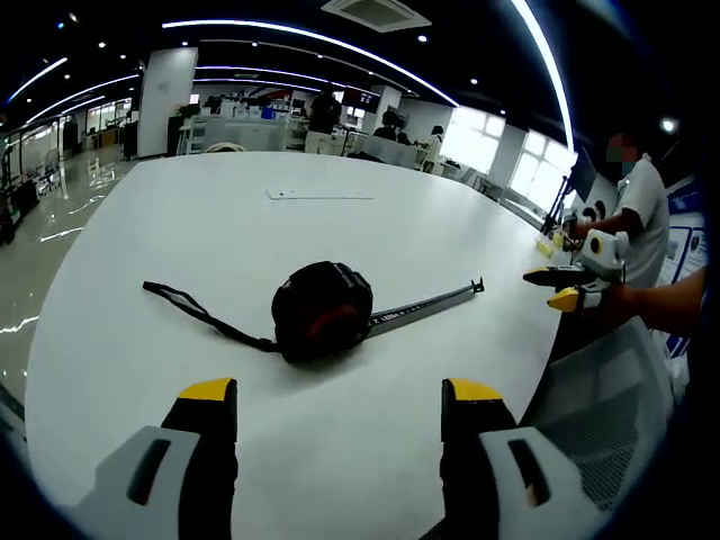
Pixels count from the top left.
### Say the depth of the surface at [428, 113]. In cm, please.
Estimated at 550.5 cm.

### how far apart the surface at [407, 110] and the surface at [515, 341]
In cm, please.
785.0 cm

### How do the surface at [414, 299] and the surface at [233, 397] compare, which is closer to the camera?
The surface at [233, 397] sits closer.

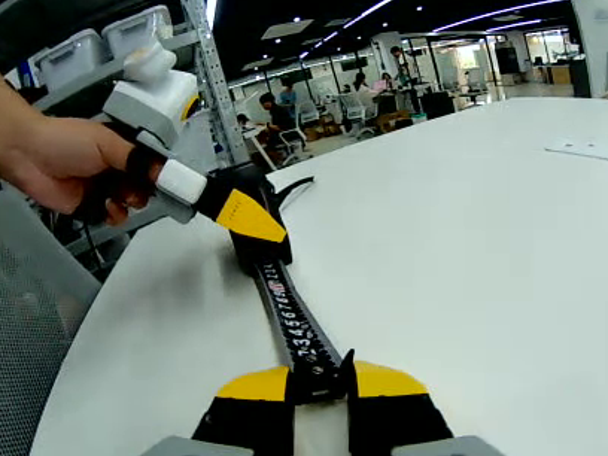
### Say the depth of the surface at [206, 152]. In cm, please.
Estimated at 123.6 cm.

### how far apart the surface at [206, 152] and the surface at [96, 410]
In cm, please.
120.6 cm

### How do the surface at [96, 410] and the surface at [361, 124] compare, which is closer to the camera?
The surface at [96, 410] sits closer.

